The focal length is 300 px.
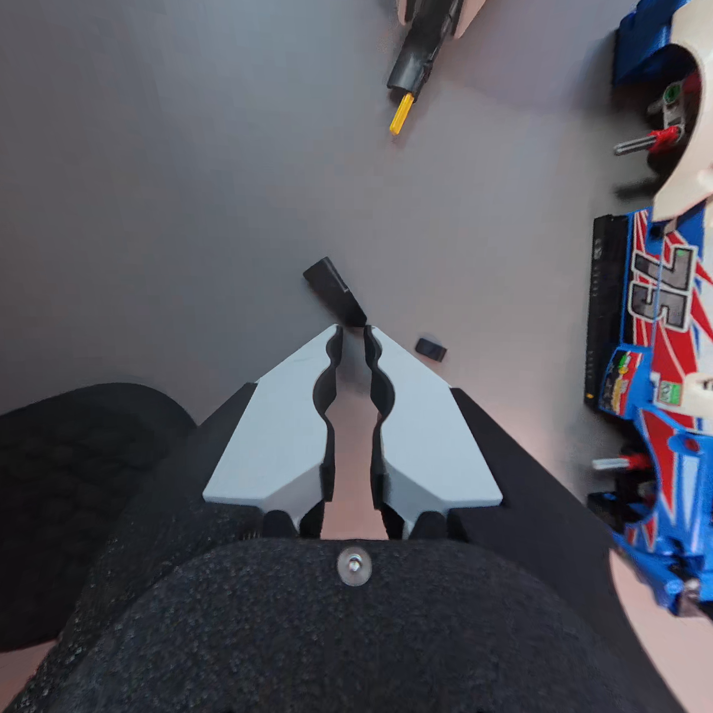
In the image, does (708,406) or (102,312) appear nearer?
(708,406)

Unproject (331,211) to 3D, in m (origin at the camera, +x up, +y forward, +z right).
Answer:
(0.071, 0.147, -0.012)

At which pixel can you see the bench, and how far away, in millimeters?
(154, 193), 144 millimeters

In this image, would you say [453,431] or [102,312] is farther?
[102,312]

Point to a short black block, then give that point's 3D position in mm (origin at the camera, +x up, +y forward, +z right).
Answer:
(335, 292), at (32, 148, -11)

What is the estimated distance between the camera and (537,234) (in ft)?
0.491

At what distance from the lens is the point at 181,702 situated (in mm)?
37

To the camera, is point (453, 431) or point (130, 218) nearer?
point (453, 431)

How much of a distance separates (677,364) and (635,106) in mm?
121

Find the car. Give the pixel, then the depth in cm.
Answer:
(663, 308), 13.0 cm

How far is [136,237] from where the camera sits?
0.484ft

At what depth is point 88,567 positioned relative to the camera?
157 millimetres

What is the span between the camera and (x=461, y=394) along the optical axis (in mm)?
92

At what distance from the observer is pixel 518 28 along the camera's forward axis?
5.24 inches

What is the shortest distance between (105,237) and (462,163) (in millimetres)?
178

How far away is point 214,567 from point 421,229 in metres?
0.150

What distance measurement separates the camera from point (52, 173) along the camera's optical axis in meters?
0.142

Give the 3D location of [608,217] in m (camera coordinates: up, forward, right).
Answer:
(0.066, 0.142, 0.119)

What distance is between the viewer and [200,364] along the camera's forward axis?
0.160m

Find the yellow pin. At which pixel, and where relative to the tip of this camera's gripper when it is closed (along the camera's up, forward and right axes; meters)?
(401, 114), offset (0.092, -0.021, 0.020)

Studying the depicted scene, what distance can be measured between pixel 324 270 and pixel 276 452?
97 millimetres
